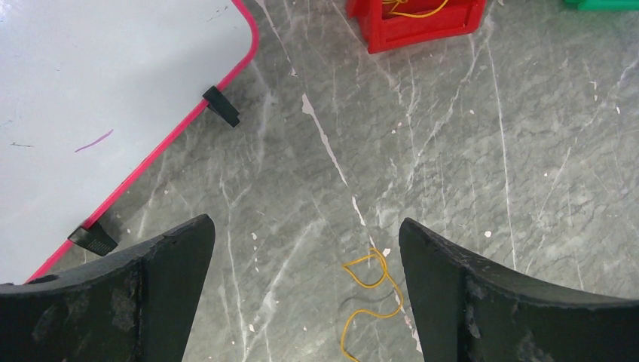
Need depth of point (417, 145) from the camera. 33.7 cm.
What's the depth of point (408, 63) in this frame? 34.6 cm.
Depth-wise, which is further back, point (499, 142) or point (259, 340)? Point (499, 142).
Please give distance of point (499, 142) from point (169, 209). 34.4 cm.
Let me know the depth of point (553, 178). 35.6 cm.
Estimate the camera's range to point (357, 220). 31.9 cm.
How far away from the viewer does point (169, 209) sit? 29.5 cm.
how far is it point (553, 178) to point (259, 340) 35.2 cm.
